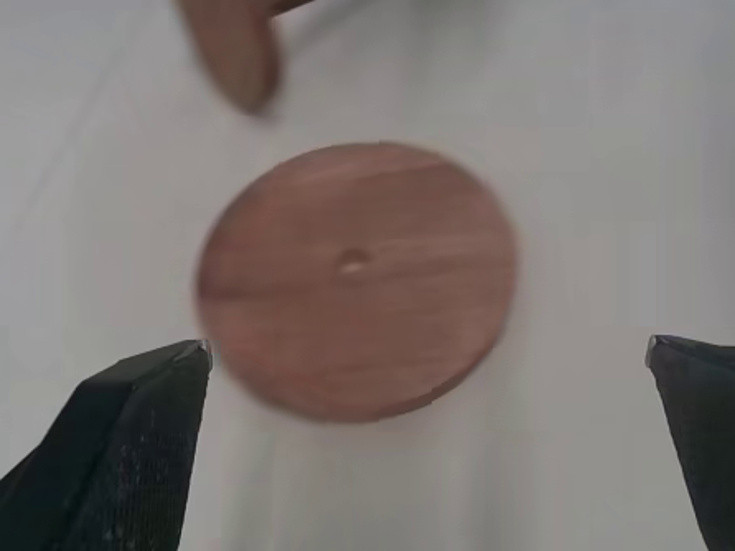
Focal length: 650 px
Camera-to-spot at (180, 121) range? In centimetres, please. Spell it out.
=> thirty-seven centimetres
What's the distance to the spot at (505, 479) from the camera position? In centimetres, please. Spell it out.
=> twenty-four centimetres
As seen in the photo, which lies farther from the camera: the spot at (338, 58) or the spot at (462, 198)?
=> the spot at (338, 58)
Depth ordering question: the spot at (528, 277) in front of the spot at (173, 545) relative to the camera?
=> nope
Tell me the distance between the camera and the spot at (251, 259). In centimetres, please. Spell it out.
=> thirty centimetres
